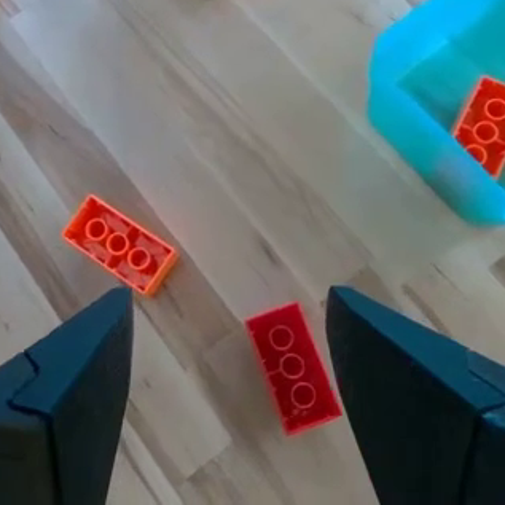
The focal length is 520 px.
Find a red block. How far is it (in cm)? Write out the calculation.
Location: (277, 328)
Edges: (273, 311), (315, 426)
Size in the image = sqrt((315 - 273)^2 + (426 - 311)^2) = 122 px
True size: about 6.4 cm
Distance from the camera = focal length * true size / size in the image = 520 * 6.4 / 122 = 27.3 cm
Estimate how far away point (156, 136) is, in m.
0.348
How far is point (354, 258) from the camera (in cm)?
31.4
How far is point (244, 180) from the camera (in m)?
0.334
